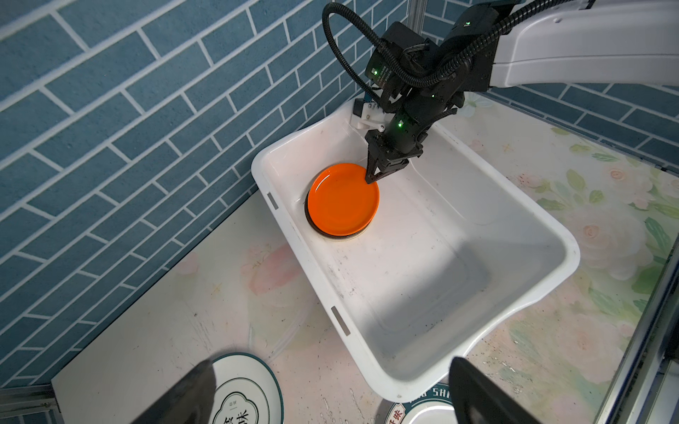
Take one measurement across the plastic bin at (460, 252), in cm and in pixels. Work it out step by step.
True size ≈ 31.5 cm
Edges: (316, 292), (482, 159)
Size in the image = √((482 - 316)² + (292 - 159)²) = 213 px
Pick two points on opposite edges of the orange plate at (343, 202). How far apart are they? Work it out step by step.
True size ≈ 14.9 cm
Edges: (321, 172), (364, 227)
Size in the image = √((364 - 321)² + (227 - 172)²) = 70 px
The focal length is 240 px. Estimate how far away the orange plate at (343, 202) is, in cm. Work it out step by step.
Depth = focal length × true size / size in the image = 240 × 14.9 / 70 = 51.1 cm
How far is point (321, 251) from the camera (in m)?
0.49
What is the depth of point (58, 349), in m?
0.45
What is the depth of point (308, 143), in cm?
46.5
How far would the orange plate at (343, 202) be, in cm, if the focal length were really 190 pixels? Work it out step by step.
Depth = focal length × true size / size in the image = 190 × 14.9 / 70 = 40.4 cm
